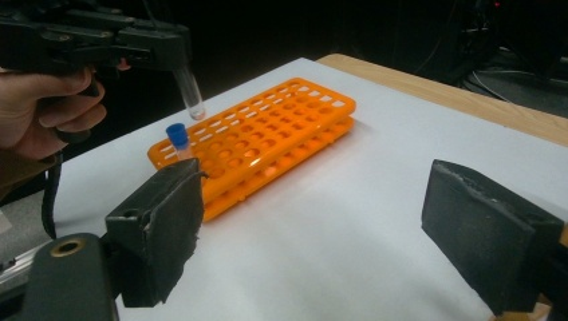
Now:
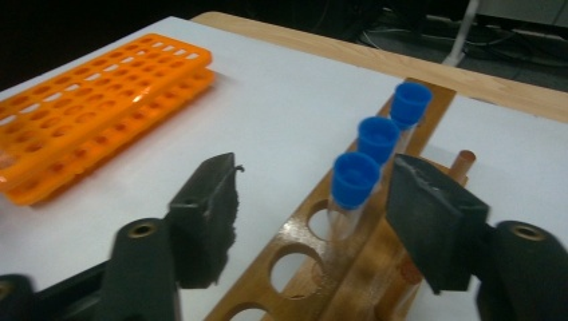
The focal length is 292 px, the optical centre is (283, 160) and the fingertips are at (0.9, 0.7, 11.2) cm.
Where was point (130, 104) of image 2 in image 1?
[288, 146]
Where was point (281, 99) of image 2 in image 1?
[421, 153]
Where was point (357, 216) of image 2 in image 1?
out of view
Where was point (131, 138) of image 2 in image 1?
[281, 174]
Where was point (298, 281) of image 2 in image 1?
out of view
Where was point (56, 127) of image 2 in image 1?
[229, 159]
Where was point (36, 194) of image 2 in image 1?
[210, 214]
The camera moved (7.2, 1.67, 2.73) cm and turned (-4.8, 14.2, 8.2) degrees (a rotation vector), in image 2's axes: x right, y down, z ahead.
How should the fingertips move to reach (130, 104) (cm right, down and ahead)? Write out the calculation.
In image 1: (288, 146)
Lens distortion: small
Corrected for the turn = (288, 146) rotated by (4.8, -14.2, -8.2) degrees = (210, 125)
Disparity in x = 210 − 130 = 80 px
Pixels from centre = 210 − 283 = -73 px
Depth = (focal length × move right − pixels from centre × move ahead) ÷ disparity = (292 × 7.2 − (-73) × 2.73) ÷ 80 = (2102.4 − (-199.29)) ÷ 80 = 2301.69 ÷ 80 = 28.8 cm
Right of the camera = (x − centre x) × depth ÷ focal length = (130 − 283) × 28.8 ÷ 292 = -15.1 cm
Down from the camera = (y − centre y) × depth ÷ focal length = (104 − 160) × 28.8 ÷ 292 = -5.5 cm
Offset = (right, down, depth) − fingertips = (-15.1, -5.5, 28.8) − (0.9, 0.7, 11.2) = (-16.0, -6.2, 17.6) cm
Between the fingers? no
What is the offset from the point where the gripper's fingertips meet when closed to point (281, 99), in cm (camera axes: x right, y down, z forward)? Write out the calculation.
In image 1: (421, 153)
Lens distortion: small
Corrected for the turn = (421, 153) rotated by (4.8, -14.2, -8.2) degrees = (337, 117)
Disparity in x = 337 − 281 = 56 px
Pixels from centre = 337 − 283 = 54 px
Depth = (focal length × move right − pixels from centre × move ahead) ÷ disparity = (292 × 7.2 − 54 × 2.73) ÷ 56 = (2102.4 − 147.42) ÷ 56 = 1954.98 ÷ 56 = 34.9 cm
Right of the camera = (x − centre x) × depth ÷ focal length = (281 − 283) × 34.9 ÷ 292 = -0.2 cm
Down from the camera = (y − centre y) × depth ÷ focal length = (99 − 160) × 34.9 ÷ 292 = -7.3 cm
Offset = (right, down, depth) − fingertips = (-0.2, -7.3, 34.9) − (0.9, 0.7, 11.2) = (-1.1, -8.0, 23.7) cm
Between the fingers? no
